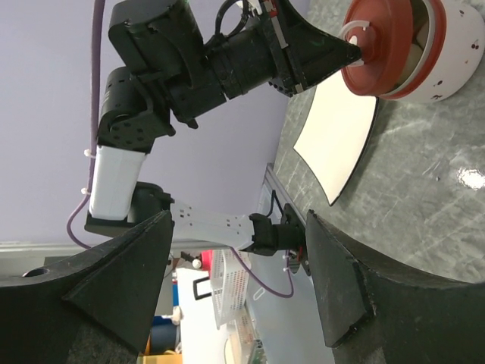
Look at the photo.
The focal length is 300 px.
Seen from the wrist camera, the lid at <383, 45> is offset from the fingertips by 14.3 cm to the right.
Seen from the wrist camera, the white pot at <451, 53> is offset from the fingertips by 21.1 cm to the right.
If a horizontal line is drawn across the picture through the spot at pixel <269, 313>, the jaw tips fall above it.
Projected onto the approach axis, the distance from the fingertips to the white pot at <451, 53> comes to 21.1 cm.
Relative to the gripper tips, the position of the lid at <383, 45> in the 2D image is higher.
